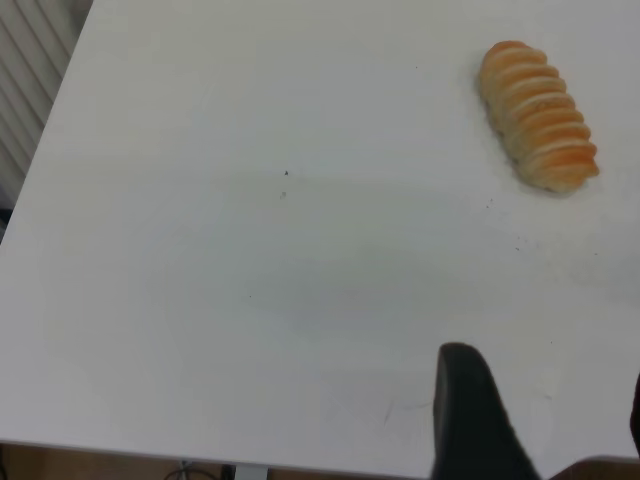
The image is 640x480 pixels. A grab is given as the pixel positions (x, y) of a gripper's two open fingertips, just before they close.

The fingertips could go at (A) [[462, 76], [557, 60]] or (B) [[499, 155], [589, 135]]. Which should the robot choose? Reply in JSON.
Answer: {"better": "B", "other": "off_balance"}

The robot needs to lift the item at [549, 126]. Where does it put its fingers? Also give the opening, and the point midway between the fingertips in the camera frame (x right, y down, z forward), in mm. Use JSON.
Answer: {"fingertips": [[465, 89], [568, 90]], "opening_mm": 89, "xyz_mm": [165, -137, 536]}

